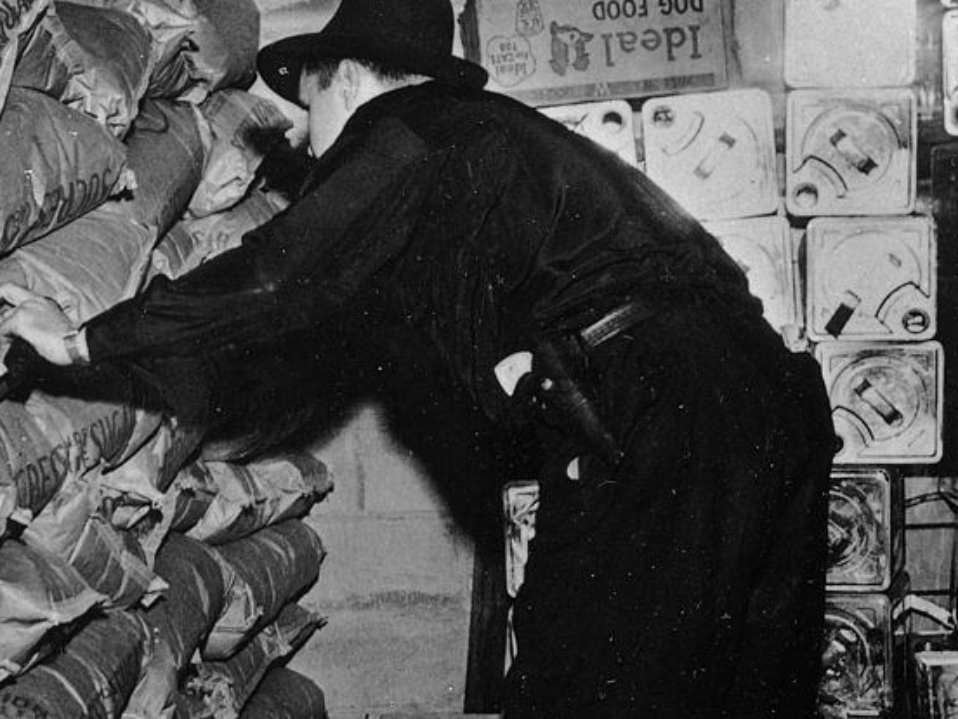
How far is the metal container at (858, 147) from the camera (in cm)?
388.5
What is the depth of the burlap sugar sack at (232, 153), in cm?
343.4
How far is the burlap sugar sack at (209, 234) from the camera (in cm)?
334.8
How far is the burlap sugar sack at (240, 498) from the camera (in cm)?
350.3
